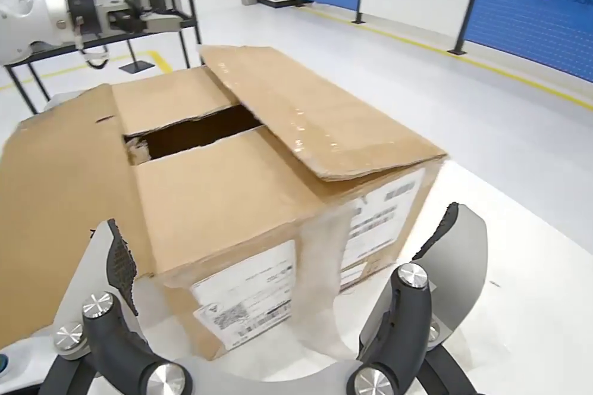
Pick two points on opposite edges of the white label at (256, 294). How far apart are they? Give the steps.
Actual size ≈ 7.8 cm
Edge pixels: (200, 322), (295, 275)
Apparent size = √((295 − 200)² + (322 − 275)²) = 106 px
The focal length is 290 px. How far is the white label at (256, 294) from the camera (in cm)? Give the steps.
Depth = focal length × actual size / apparent size = 290 × 7.8 / 106 = 21.3 cm
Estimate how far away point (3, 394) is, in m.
0.50
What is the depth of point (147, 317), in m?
0.29
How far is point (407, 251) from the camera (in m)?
0.34
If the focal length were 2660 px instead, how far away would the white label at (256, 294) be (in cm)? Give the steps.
Depth = focal length × actual size / apparent size = 2660 × 7.8 / 106 = 195.7 cm
